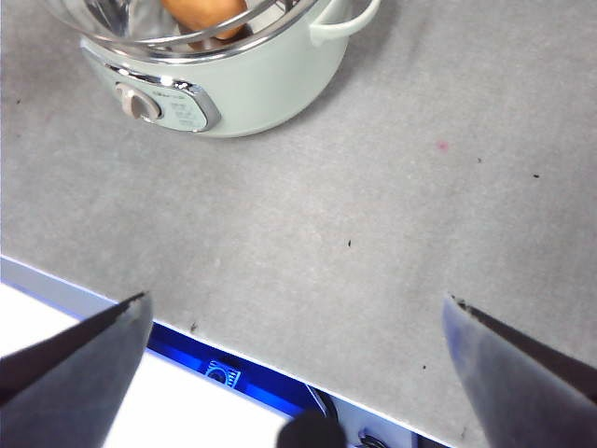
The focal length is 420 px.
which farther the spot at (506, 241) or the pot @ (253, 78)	The spot at (506, 241)
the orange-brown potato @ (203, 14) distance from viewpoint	36 cm
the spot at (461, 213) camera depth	39 cm
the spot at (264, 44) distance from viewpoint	30 cm
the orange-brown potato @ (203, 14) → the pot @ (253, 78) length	8 cm
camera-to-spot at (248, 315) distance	38 cm
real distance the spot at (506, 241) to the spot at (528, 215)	3 cm
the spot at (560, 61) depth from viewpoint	43 cm
